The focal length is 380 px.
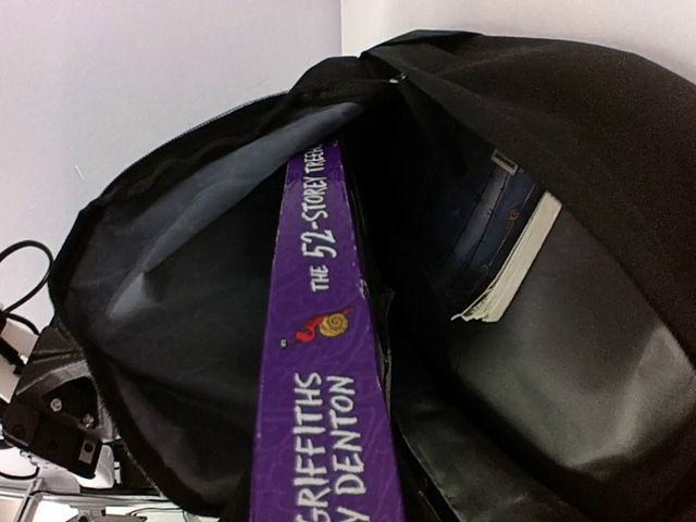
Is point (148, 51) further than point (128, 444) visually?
Yes

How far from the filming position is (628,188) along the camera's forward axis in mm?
86

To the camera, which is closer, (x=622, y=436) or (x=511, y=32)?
(x=622, y=436)

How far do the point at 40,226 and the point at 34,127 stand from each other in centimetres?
17.5

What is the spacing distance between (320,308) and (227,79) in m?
0.602

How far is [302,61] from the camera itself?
0.587 m

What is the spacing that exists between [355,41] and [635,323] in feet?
1.782

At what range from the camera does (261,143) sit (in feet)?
0.477

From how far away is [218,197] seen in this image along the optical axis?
0.484 feet

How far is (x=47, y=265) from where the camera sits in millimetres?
521

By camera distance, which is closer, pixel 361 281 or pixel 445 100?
pixel 361 281

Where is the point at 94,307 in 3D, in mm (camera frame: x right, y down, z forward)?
(-113, 21, 146)

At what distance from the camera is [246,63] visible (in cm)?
56.3

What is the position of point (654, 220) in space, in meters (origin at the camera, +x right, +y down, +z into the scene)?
(0.086, -0.011, 0.078)

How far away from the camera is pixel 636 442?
0.419 ft

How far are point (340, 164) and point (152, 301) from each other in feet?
0.334

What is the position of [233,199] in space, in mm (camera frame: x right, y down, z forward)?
(-45, -26, 151)

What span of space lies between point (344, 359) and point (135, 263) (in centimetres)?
12.2

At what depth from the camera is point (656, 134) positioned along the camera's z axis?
8.0cm

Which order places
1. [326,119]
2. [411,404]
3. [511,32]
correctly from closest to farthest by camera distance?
[326,119], [511,32], [411,404]

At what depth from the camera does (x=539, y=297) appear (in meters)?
0.191

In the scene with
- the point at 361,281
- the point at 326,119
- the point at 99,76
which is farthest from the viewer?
the point at 99,76

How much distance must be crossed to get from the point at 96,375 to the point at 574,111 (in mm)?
215
